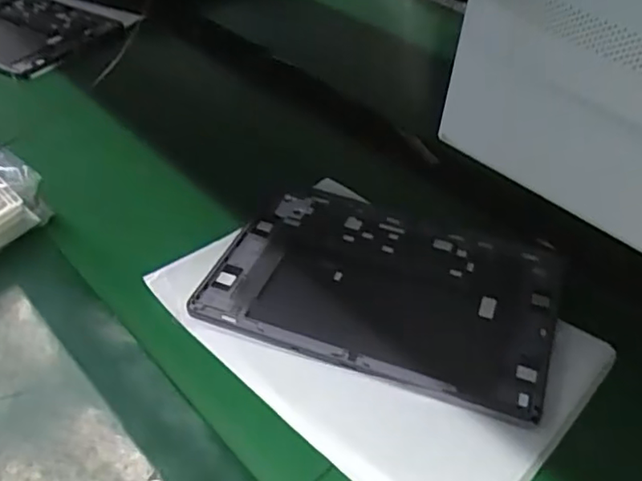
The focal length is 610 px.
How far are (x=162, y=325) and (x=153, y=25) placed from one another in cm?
84.2

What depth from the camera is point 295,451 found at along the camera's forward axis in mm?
382

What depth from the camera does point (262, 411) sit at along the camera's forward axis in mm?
410

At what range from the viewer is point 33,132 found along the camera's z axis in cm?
85.2

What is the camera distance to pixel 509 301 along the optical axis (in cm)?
47.8

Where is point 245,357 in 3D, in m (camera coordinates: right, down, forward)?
(-0.055, 0.085, 0.446)

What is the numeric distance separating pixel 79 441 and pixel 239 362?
114mm

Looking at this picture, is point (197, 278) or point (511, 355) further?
point (197, 278)

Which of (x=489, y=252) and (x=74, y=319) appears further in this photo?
(x=489, y=252)

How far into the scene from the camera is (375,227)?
1.869 ft

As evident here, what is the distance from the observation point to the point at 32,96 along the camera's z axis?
84.5 centimetres

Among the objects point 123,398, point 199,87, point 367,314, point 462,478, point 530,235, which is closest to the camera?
point 462,478

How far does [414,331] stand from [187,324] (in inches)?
6.84

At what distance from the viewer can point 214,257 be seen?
0.519 metres

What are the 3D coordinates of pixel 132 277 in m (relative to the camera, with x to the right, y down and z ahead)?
(-0.153, 0.030, 0.500)

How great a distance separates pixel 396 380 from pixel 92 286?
0.259 meters

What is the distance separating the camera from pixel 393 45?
1206mm

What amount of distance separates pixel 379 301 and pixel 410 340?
5.0 cm

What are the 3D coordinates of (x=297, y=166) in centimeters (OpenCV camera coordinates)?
(-4.2, -13.3, 109.2)

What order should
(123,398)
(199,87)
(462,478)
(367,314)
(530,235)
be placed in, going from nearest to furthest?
(462,478) → (123,398) → (367,314) → (530,235) → (199,87)

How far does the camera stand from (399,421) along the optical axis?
39.8 cm

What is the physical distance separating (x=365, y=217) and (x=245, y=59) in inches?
21.07

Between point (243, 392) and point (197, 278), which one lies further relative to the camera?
point (197, 278)
